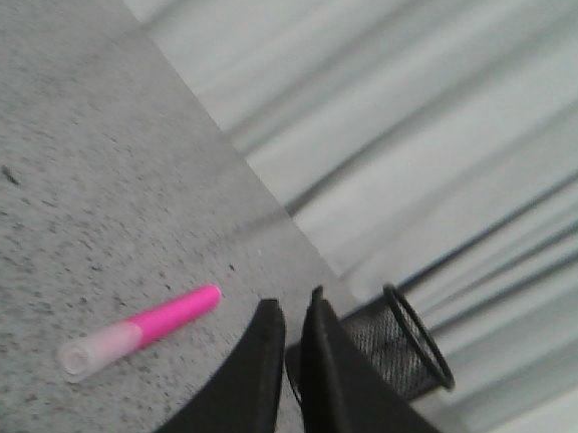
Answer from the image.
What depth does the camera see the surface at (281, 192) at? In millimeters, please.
677 millimetres

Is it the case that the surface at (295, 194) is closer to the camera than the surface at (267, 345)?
no

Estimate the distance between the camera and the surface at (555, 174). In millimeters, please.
697 millimetres

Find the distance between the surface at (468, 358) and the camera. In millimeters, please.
856 millimetres

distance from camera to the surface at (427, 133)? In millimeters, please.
654 millimetres

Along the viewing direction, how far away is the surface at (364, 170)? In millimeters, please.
674 millimetres

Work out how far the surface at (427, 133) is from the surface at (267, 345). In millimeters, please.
607 millimetres

